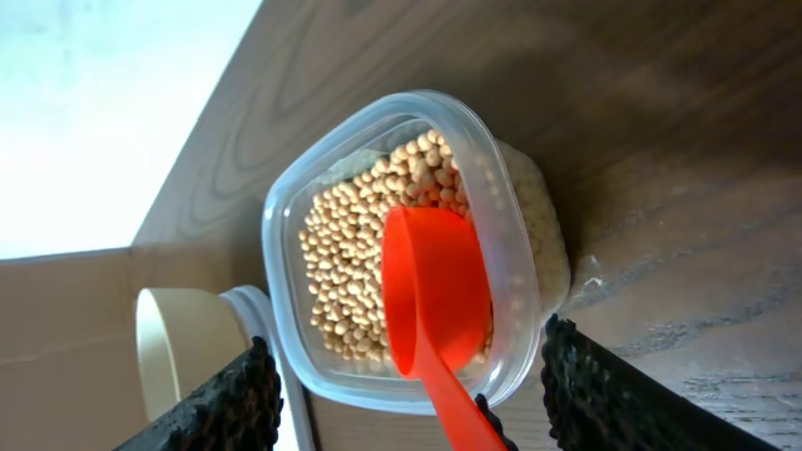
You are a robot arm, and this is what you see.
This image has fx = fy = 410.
Ignoring sideways offset, the beans @ (352, 252) are ahead of the fingertips along the gripper's pointing direction by 11.5 centimetres.
Lining my fingers up with the beans @ (352, 252) takes a sideways move of 2.4 centimetres to the left.
